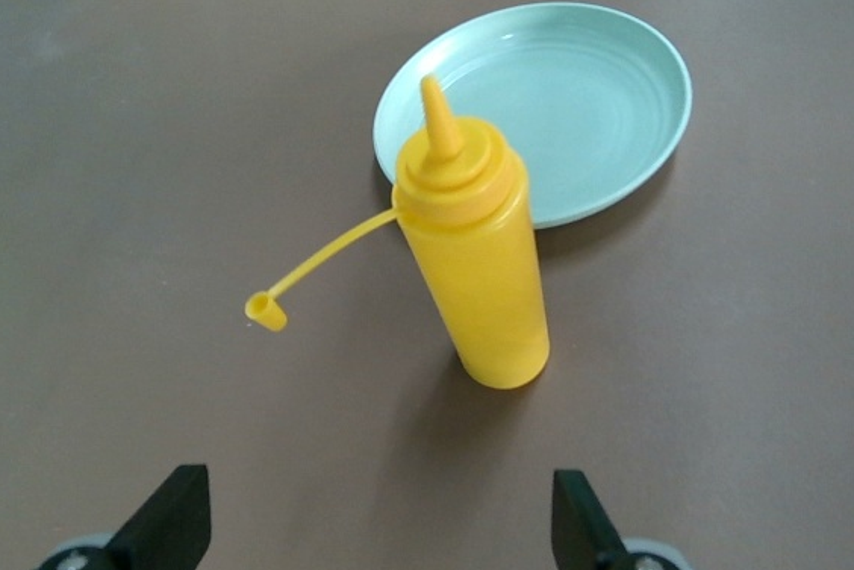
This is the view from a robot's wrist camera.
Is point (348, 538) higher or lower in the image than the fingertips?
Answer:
In the image, point (348, 538) appears lower than the fingertips.
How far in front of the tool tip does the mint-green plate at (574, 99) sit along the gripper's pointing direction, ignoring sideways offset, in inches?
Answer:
9.6 in in the pointing direction.
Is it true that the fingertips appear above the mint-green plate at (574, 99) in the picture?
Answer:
No.
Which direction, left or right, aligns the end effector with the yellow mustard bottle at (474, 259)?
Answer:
From what I can see, right.
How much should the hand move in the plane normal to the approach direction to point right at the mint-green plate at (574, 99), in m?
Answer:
You'd move 0.113 m right and 0.145 m up.
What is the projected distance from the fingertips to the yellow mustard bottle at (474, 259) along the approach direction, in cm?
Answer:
Estimated 4.3 cm.
